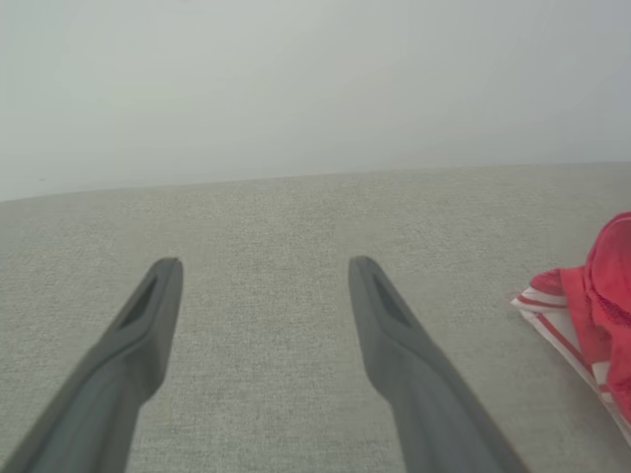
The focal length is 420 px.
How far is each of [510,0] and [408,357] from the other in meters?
0.616

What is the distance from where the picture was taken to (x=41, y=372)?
22.2cm

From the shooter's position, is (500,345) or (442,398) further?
(500,345)

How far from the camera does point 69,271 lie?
0.982 feet

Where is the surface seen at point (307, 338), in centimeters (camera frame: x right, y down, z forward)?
(-0.4, 5.9, 24.2)

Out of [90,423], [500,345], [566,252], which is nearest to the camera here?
[90,423]

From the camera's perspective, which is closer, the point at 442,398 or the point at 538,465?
the point at 442,398

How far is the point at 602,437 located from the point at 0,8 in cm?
72.3

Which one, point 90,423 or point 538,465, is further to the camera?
point 538,465

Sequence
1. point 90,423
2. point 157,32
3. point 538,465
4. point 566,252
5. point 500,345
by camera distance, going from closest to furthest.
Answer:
point 90,423 < point 538,465 < point 500,345 < point 566,252 < point 157,32

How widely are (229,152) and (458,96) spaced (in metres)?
0.338

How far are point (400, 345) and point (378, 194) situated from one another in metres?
0.327

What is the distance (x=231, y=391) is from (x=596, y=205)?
33.2 cm

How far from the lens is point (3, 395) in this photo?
20.9cm

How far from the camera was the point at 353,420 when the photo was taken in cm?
20.1

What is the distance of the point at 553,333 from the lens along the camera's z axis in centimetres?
24.2

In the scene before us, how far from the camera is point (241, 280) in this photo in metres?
0.285

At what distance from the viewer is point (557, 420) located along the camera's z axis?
20.0cm

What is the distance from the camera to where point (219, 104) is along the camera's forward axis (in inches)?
23.11

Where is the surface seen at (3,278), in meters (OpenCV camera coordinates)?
(-0.234, 0.031, 0.296)

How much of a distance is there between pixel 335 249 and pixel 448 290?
3.31 inches

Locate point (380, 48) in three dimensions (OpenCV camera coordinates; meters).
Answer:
(0.085, -0.250, 0.566)

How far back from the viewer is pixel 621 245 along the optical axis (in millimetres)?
208
